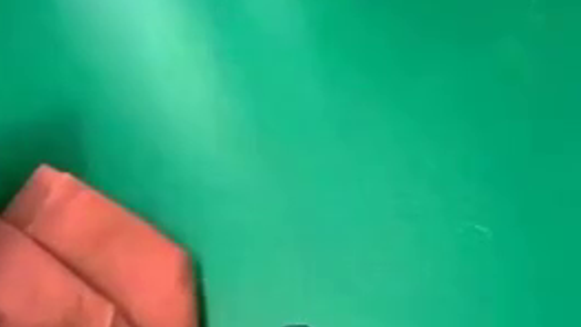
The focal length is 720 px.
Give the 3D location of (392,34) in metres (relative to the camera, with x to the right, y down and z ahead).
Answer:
(0.046, -0.056, 0.319)

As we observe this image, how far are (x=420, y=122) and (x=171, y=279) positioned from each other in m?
0.116

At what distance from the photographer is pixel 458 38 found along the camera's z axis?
0.310 metres

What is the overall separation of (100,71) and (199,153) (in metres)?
0.071

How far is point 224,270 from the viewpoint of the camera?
275 millimetres

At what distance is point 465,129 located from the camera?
0.284 meters

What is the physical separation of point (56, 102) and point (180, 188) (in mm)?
79

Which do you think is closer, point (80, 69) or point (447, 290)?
point (447, 290)

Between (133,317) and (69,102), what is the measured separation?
124 mm

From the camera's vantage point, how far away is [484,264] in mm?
250

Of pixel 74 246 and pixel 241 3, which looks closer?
pixel 74 246

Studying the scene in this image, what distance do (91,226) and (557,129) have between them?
0.586 feet

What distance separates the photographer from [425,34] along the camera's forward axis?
31.6 cm

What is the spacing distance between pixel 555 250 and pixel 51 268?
0.173 m

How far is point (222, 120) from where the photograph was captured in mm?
314

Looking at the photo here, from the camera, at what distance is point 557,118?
277 millimetres

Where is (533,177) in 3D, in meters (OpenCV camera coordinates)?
(0.093, 0.005, 0.265)

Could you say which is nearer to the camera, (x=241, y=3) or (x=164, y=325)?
(x=164, y=325)

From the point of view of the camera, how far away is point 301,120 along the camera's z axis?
0.305 m

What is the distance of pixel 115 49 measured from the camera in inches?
13.72

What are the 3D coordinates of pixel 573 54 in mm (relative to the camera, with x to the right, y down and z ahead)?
(118, -46, 292)
